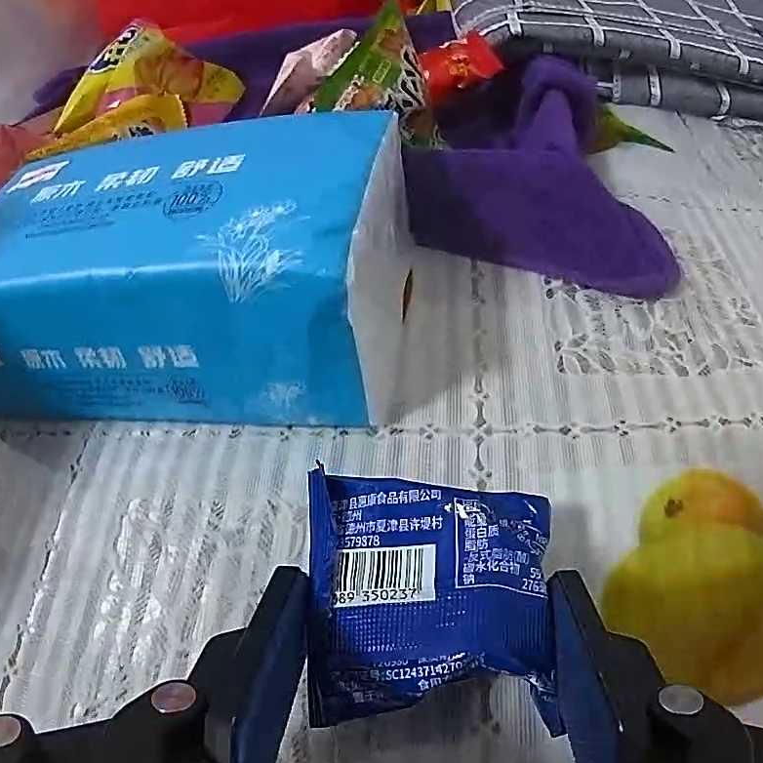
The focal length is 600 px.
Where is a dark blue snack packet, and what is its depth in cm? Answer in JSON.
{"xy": [428, 582], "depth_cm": 10.9}
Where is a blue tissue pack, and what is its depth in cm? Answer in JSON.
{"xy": [228, 269], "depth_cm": 12.9}
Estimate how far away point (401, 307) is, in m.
0.189
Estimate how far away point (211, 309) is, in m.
0.137
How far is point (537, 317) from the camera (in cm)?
19.1
